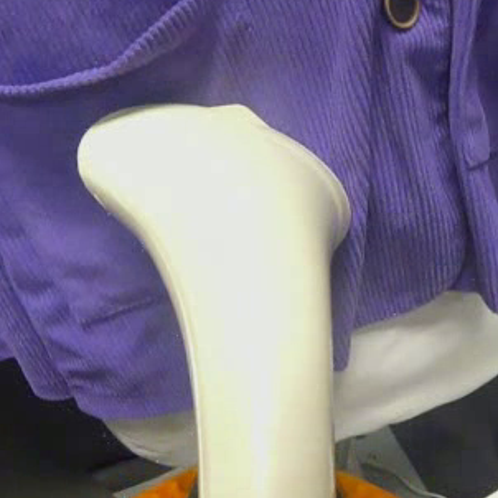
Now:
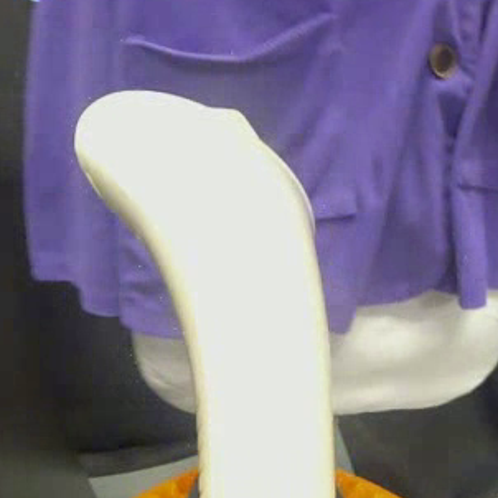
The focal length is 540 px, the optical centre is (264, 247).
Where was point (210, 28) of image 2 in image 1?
[52, 37]
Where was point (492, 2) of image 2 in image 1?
out of view
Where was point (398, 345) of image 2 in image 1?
[412, 355]
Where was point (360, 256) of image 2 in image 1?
[347, 282]
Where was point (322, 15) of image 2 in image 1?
out of view
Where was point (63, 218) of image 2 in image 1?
out of view
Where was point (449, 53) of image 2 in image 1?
out of view
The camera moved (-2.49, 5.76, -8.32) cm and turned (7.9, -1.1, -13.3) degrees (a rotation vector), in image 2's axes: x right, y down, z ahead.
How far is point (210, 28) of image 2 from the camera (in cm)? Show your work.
In image 1: (52, 37)
Lens distortion: too large to triangulate
Depth ≈ 27.4 cm
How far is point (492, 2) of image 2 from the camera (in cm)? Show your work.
In image 1: out of view, so can't triangulate
Depth ≈ 27.9 cm
